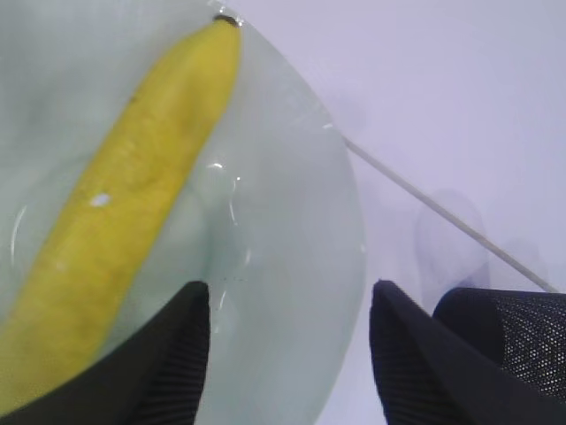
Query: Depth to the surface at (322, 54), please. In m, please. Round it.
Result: 0.29 metres
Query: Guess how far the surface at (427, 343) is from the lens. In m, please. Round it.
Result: 0.09 metres
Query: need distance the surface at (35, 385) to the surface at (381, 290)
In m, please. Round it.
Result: 0.12 metres
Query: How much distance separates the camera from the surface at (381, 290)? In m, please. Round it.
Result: 0.11 metres
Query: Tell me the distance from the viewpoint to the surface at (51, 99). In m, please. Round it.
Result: 0.19 metres
